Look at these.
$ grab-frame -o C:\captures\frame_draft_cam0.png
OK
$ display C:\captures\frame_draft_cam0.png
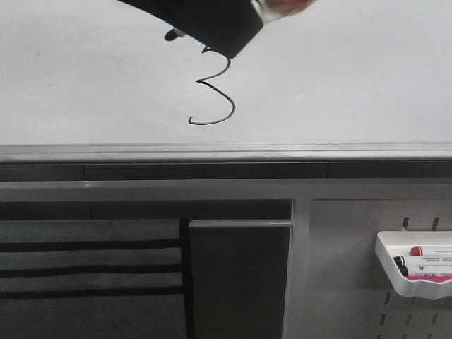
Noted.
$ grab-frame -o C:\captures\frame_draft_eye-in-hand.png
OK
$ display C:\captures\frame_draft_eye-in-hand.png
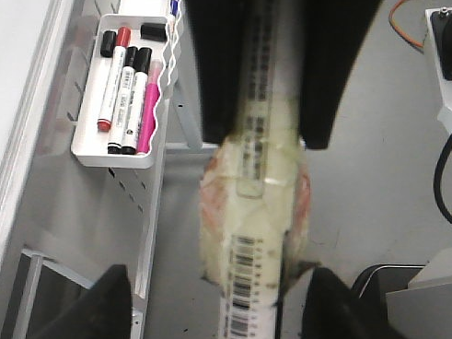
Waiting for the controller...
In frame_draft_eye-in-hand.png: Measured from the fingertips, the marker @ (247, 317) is 0.019 metres away.
